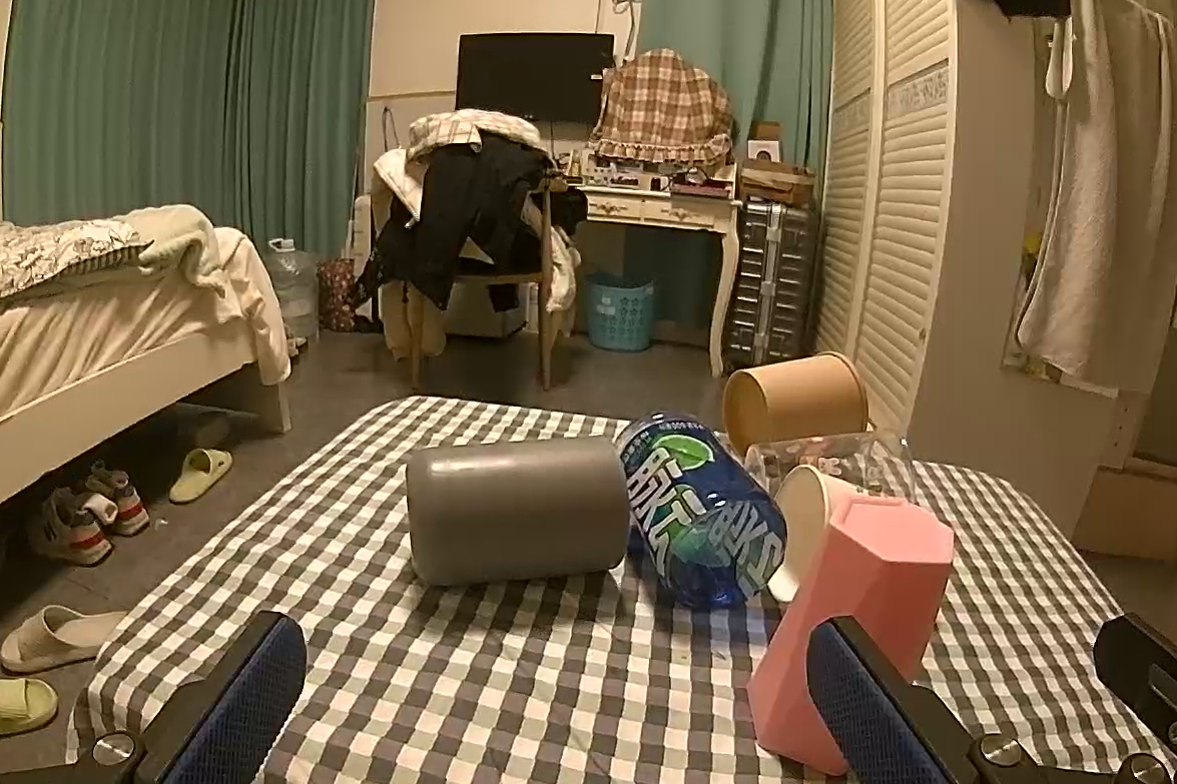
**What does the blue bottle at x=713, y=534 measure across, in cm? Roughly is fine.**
7 centimeters

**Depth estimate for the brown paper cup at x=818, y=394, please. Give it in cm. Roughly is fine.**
42 centimeters

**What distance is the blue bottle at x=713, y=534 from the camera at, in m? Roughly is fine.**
0.27 meters

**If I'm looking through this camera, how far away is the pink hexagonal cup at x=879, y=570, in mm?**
174 millimeters

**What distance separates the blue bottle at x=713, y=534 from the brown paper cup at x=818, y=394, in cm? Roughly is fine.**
21 centimeters

